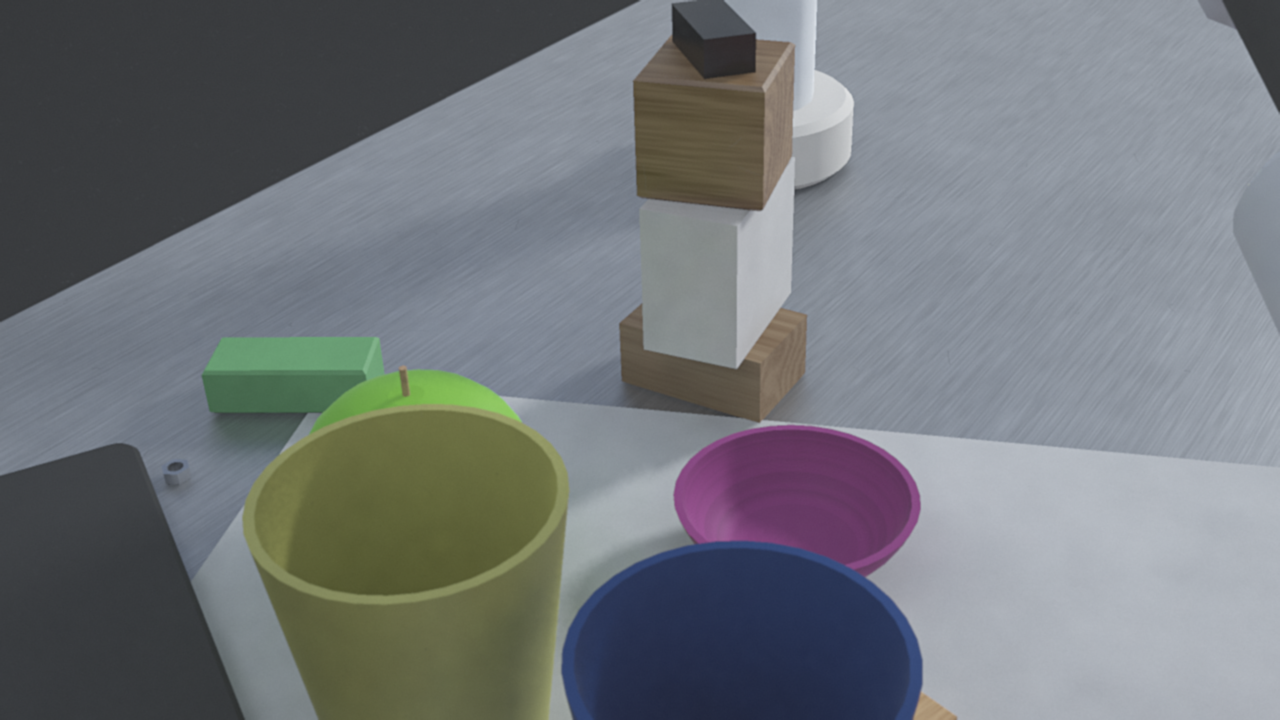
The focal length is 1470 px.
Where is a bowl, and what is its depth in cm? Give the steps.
Location: (800, 494)
Edge pixels: (681, 470), (918, 516)
Size in the image = √((918 − 681)² + (516 − 470)²) = 241 px
True size ≈ 8.2 cm
Depth = focal length × true size / size in the image = 1470 × 8.2 / 241 = 50.0 cm
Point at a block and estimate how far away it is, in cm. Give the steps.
Location: (287, 372)
Edge pixels: (292, 337), (292, 412)
Size in the image = 412 − 337 = 75 px
True size ≈ 3.2 cm
Depth = focal length × true size / size in the image = 1470 × 3.2 / 75 = 62.7 cm
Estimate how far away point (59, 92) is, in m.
2.96
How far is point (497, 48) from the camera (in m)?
3.10
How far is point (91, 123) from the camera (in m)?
2.82
